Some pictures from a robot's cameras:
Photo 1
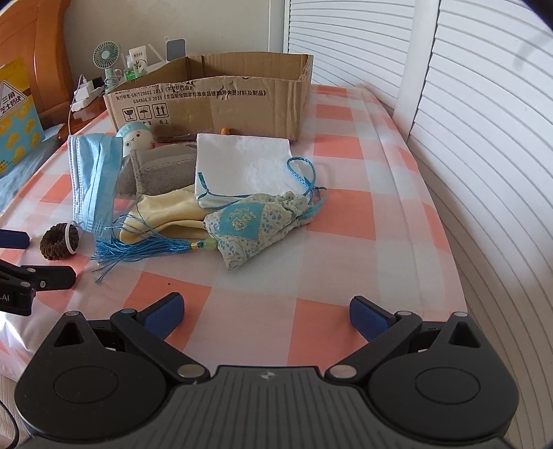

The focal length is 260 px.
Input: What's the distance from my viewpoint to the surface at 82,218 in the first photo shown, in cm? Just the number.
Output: 18.0
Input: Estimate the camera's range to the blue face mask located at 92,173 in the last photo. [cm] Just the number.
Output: 17.9
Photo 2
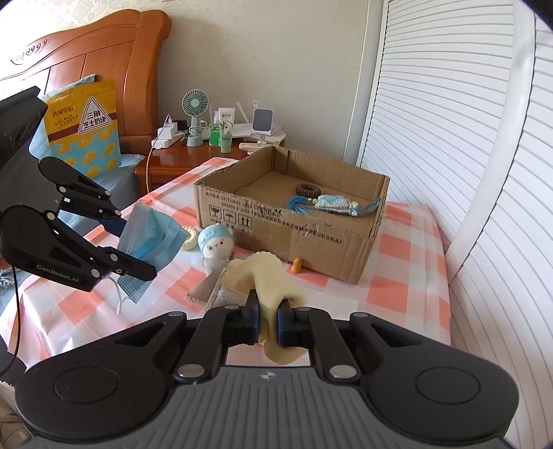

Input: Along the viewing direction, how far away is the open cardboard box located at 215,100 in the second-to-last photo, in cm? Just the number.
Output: 24.6
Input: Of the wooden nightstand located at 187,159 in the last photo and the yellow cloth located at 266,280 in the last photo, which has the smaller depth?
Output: yellow cloth
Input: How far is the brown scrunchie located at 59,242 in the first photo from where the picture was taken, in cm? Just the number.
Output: 16.8
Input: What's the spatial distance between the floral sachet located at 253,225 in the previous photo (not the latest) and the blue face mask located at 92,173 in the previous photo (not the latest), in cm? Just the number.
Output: 15.0
